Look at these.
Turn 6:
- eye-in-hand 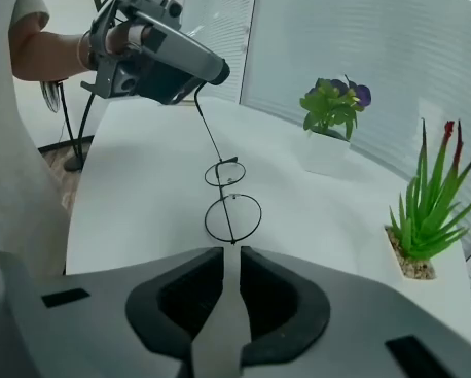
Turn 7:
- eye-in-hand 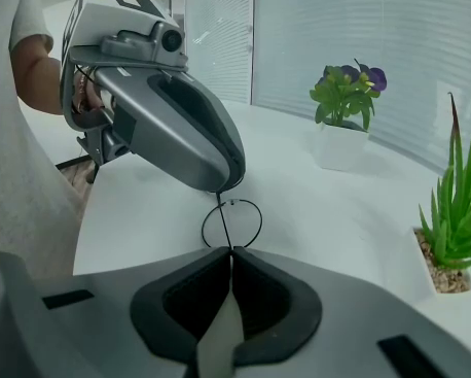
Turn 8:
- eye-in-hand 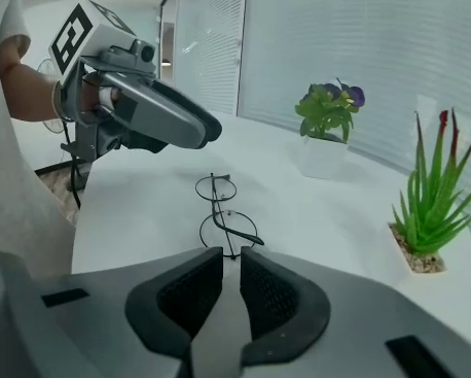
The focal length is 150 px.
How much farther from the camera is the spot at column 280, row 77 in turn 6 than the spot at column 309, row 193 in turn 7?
33.4 cm
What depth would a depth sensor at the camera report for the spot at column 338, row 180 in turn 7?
about 19.5 cm
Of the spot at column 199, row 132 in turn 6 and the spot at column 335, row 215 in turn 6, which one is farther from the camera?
the spot at column 199, row 132 in turn 6
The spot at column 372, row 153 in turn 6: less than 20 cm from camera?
no
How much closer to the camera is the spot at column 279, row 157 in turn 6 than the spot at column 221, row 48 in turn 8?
39.1 cm
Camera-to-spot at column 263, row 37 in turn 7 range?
about 48.0 cm
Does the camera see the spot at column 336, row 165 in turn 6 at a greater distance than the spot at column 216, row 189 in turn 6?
yes
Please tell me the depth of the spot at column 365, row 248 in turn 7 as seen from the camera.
about 11.5 cm
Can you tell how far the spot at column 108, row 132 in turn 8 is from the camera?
about 12.8 cm
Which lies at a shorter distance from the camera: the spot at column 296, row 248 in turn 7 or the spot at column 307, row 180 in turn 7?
the spot at column 296, row 248 in turn 7
